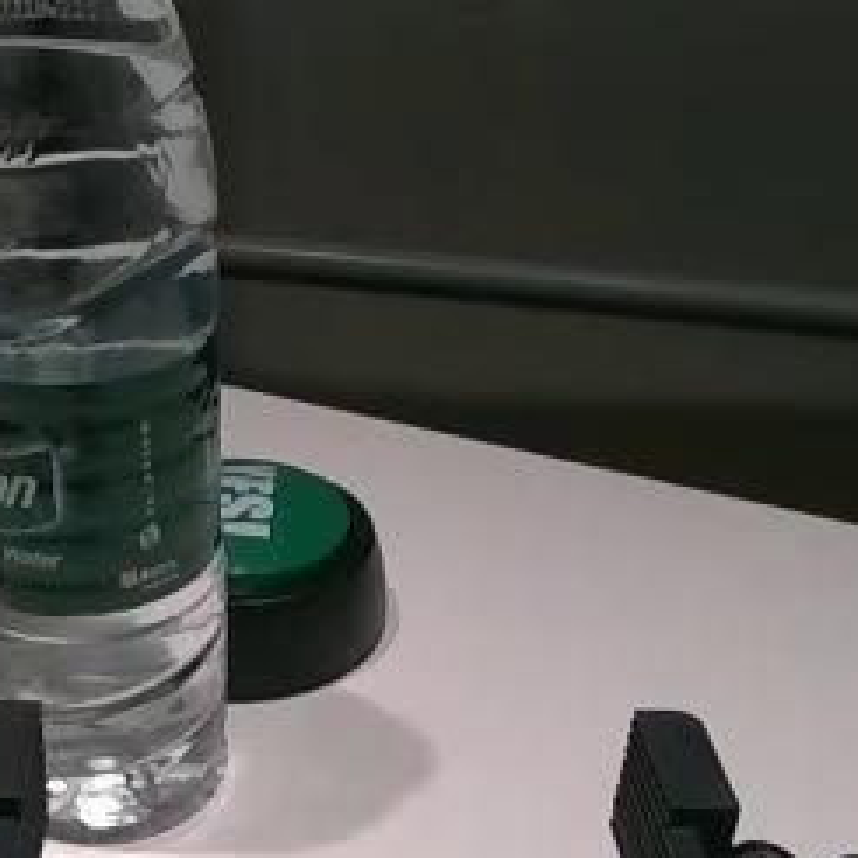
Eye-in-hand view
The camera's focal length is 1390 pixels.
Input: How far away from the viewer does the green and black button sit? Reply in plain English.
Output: Looks like 372 millimetres.
